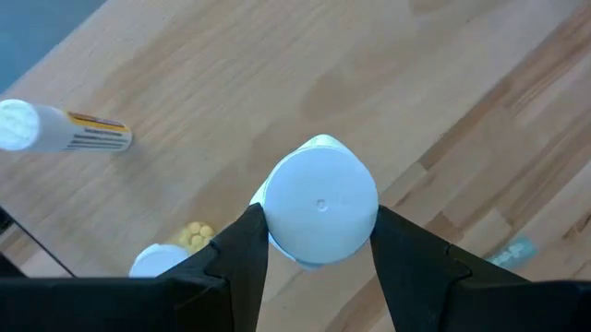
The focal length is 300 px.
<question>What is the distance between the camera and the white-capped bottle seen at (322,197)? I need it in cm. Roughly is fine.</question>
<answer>I'd say 10 centimeters.</answer>
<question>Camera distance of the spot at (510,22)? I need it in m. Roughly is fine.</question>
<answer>The depth is 0.18 meters.</answer>
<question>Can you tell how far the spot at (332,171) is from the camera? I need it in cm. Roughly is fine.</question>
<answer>It's 10 centimeters away.</answer>
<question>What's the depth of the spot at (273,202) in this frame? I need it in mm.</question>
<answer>Looks like 101 millimeters.</answer>
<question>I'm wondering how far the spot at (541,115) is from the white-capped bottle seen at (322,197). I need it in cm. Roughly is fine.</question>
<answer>That's roughly 38 centimeters.</answer>
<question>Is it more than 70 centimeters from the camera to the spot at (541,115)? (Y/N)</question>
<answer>N</answer>
